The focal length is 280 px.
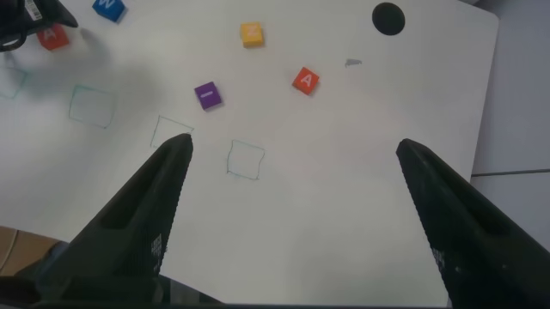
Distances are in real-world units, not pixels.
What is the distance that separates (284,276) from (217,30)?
1.252ft

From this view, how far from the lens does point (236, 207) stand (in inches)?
15.87

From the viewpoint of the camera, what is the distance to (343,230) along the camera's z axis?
420 mm

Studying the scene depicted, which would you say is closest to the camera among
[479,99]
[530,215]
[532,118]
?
[530,215]

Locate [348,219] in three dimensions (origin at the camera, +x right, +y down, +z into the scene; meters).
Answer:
(0.115, 0.094, 0.423)

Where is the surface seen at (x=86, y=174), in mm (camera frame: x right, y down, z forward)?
(-257, 24, 381)

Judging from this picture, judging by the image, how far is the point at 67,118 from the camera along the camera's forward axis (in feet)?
1.262

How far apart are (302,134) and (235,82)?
128 mm

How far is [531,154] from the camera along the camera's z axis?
39.0 cm

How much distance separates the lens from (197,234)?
0.392m

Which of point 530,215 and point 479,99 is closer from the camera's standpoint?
point 530,215

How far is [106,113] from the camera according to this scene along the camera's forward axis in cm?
39.2

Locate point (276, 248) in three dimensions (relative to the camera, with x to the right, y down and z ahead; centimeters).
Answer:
(0.5, 13.2, 40.4)

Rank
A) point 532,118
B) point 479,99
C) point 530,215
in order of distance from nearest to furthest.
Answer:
point 530,215 < point 532,118 < point 479,99

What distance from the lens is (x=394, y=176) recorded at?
44.0 cm

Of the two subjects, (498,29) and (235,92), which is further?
(498,29)

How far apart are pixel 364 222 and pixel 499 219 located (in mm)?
350

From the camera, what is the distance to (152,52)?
1.341 feet

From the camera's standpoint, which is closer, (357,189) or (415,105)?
(357,189)

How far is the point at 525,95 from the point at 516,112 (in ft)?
0.084

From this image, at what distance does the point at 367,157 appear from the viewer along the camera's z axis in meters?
0.437

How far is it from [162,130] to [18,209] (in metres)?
0.211

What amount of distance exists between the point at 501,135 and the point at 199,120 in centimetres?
47.5
